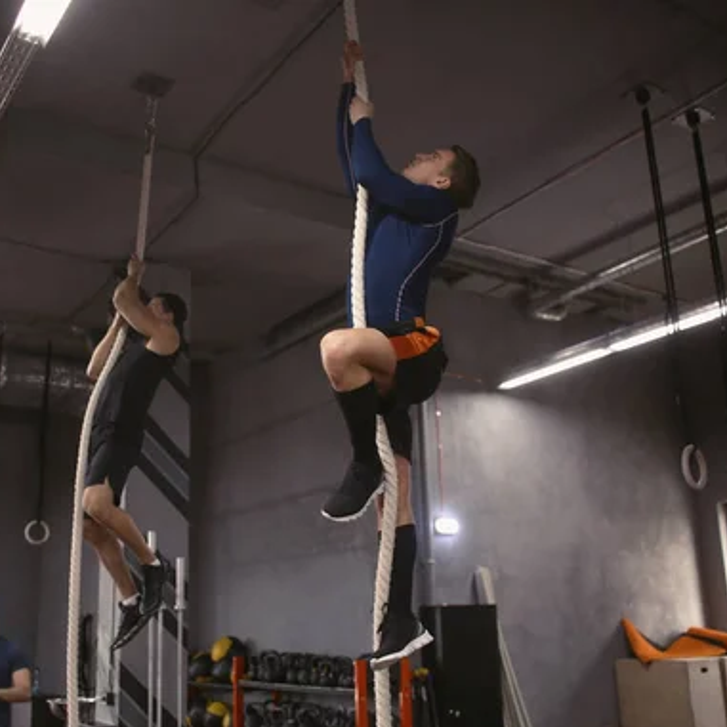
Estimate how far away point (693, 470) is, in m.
4.598
